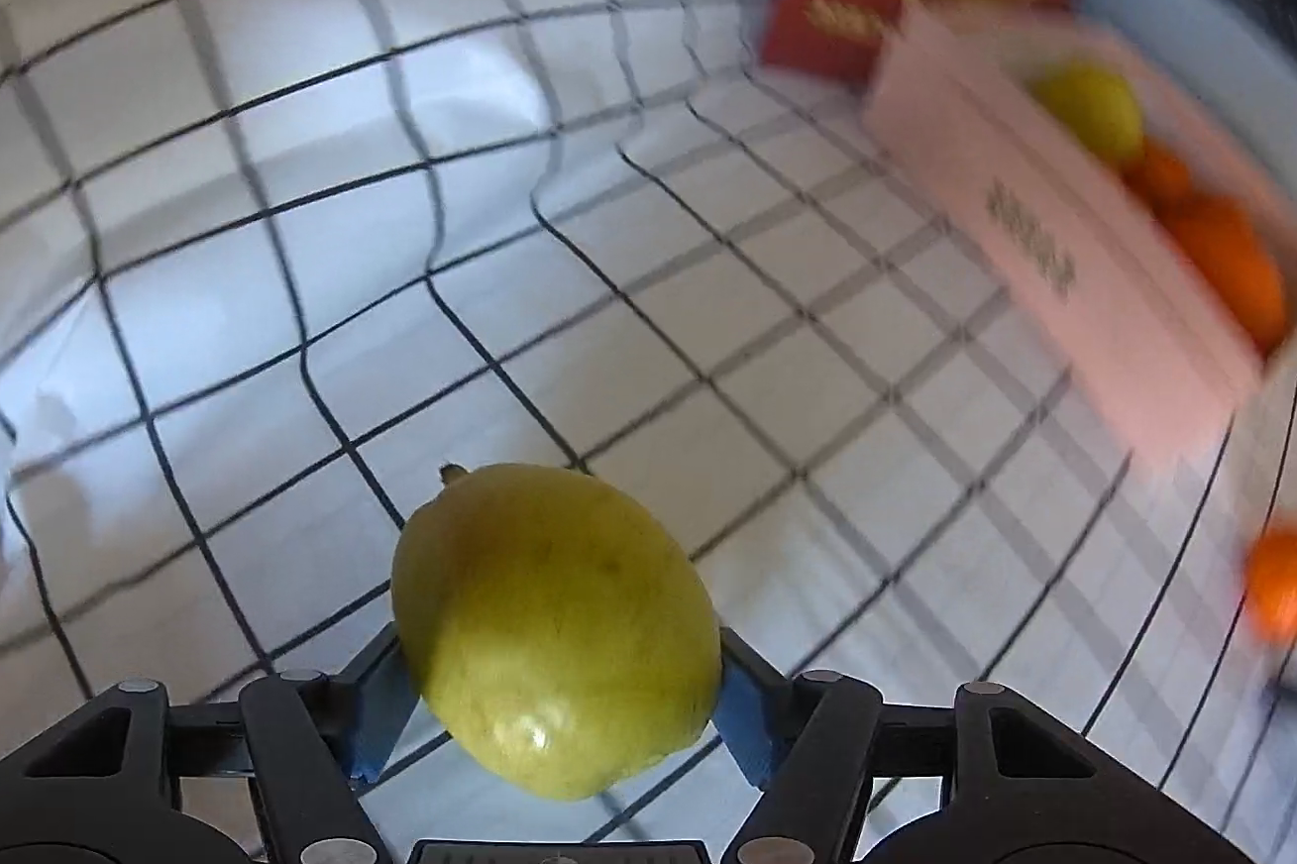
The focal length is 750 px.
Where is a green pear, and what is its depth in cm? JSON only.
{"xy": [556, 624], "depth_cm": 11.4}
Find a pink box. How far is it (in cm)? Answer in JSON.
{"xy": [1156, 352], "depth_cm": 18.8}
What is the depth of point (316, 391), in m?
0.203
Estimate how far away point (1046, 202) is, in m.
0.212
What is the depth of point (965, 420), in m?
0.219
